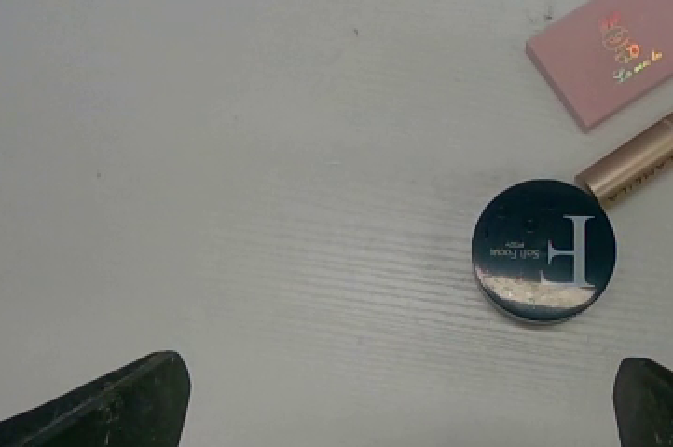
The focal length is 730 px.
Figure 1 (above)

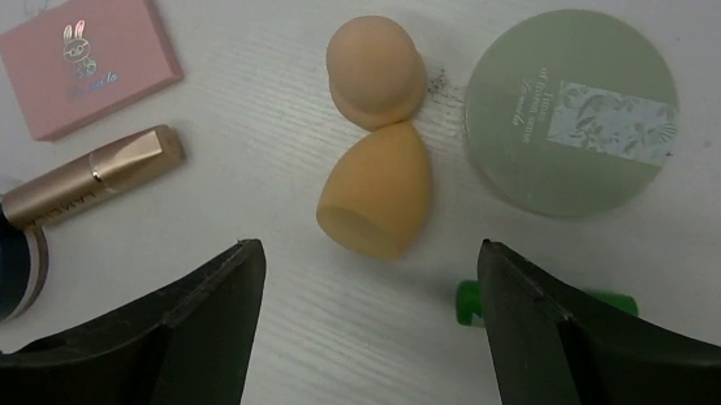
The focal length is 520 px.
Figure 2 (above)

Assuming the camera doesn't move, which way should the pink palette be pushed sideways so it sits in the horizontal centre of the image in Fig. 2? right
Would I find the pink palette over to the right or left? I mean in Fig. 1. right
